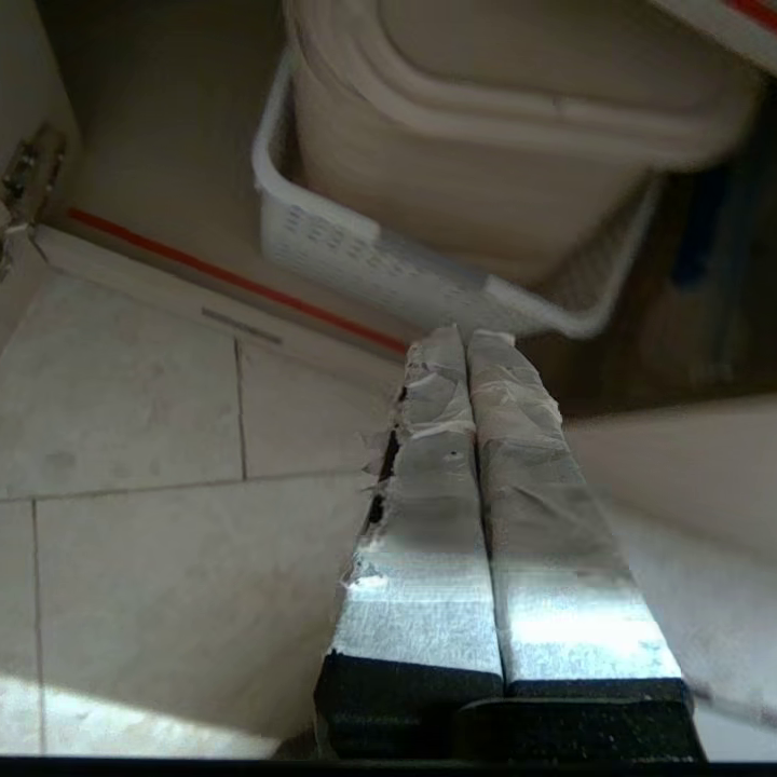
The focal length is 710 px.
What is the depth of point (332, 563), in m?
0.687
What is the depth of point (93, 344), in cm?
64.0
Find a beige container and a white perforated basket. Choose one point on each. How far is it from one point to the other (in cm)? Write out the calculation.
Beige container: pixel (493, 111), depth ≈ 34.1 cm
White perforated basket: pixel (321, 239), depth ≈ 48.9 cm
Gap in the image plane ≈ 10.5 cm
Depth gap = 48.9 - 34.1 = 14.8 cm
Total distance = √(gap in the image plane² + depth gap²) = √(10.5² + 14.8²) = 18.1 cm
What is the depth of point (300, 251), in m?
0.536
